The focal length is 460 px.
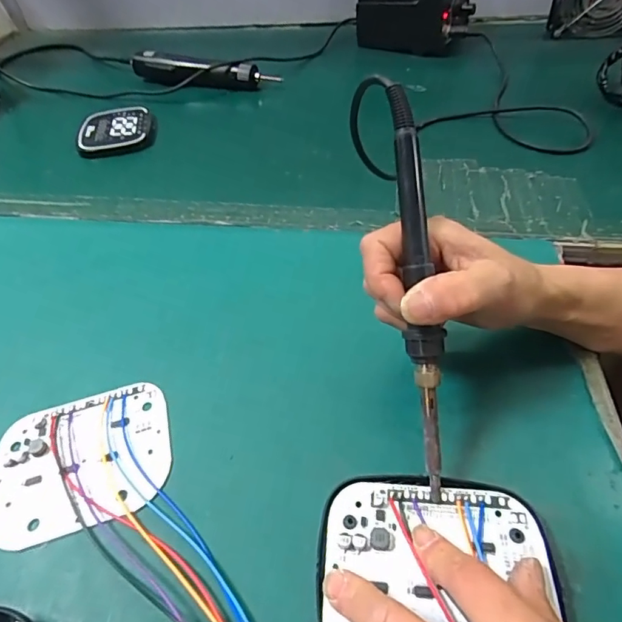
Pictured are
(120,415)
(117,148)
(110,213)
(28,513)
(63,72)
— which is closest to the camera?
(28,513)

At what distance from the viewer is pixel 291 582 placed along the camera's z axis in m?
0.242

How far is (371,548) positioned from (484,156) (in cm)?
40.7

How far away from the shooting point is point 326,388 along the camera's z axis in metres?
0.313

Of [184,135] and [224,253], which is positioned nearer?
[224,253]

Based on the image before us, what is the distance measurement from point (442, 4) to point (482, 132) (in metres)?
0.266

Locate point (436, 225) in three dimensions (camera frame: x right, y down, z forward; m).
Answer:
(0.068, -0.048, 0.249)

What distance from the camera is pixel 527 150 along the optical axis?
48.6 cm

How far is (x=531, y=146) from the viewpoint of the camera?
49.5 cm

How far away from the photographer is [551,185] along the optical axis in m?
0.443

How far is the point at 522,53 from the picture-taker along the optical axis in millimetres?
673

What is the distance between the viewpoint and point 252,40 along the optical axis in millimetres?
782

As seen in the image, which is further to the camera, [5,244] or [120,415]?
[5,244]

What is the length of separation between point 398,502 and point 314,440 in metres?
0.059

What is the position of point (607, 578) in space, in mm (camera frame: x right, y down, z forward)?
(140, 124, 236)

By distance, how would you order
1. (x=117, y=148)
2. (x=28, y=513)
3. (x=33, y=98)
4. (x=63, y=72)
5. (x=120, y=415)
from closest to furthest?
1. (x=28, y=513)
2. (x=120, y=415)
3. (x=117, y=148)
4. (x=33, y=98)
5. (x=63, y=72)

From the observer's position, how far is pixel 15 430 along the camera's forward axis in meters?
0.300

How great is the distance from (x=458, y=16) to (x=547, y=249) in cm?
48.3

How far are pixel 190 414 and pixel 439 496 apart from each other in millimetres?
153

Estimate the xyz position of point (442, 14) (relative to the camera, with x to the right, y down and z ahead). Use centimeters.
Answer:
(19.3, -43.8, 64.5)

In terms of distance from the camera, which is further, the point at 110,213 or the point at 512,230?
the point at 110,213

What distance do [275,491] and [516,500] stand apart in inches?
4.98

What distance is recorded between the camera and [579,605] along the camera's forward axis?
230mm
